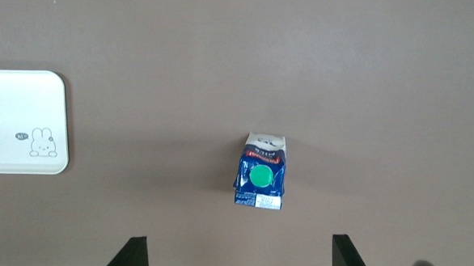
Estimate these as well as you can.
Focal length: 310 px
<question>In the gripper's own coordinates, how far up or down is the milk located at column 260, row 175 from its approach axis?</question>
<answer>down by 1.8 in</answer>
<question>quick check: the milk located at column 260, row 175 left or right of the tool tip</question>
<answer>right</answer>
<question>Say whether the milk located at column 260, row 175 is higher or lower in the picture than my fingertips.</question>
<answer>higher</answer>
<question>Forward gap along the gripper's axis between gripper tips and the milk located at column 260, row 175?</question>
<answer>11.7 in</answer>
